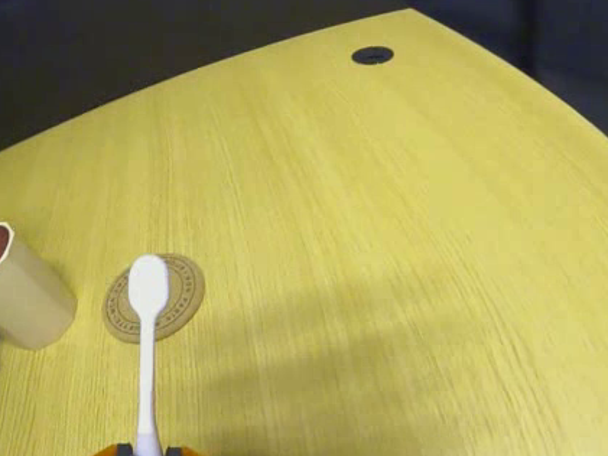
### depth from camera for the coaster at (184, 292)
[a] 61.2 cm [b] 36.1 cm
[b] 36.1 cm

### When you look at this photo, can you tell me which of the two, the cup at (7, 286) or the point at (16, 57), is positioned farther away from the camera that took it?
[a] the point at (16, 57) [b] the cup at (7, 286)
[a] the point at (16, 57)

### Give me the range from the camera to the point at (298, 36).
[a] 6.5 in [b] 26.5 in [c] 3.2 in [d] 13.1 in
[b] 26.5 in

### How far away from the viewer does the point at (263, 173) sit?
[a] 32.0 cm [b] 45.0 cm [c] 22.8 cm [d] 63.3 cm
[b] 45.0 cm

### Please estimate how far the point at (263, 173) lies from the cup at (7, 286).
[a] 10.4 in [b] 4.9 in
[a] 10.4 in

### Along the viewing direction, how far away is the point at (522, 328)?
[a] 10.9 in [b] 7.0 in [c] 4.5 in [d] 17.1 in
[a] 10.9 in

